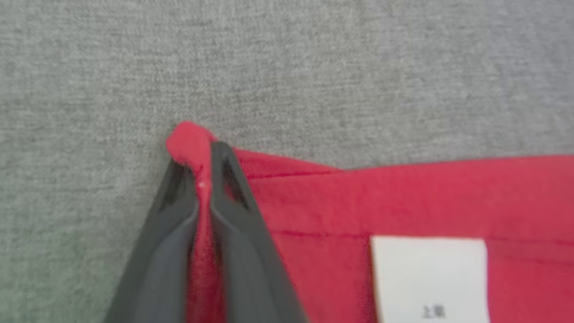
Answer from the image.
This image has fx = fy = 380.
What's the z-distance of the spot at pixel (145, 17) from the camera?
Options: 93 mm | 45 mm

93 mm

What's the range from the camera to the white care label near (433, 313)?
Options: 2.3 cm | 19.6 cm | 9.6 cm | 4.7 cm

9.6 cm

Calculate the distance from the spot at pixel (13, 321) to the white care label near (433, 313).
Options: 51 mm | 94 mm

94 mm

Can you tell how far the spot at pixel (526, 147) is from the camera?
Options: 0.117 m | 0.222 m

0.117 m

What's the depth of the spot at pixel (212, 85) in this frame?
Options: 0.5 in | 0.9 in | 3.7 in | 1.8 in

3.7 in

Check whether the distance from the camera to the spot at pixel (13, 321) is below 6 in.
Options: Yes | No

Yes

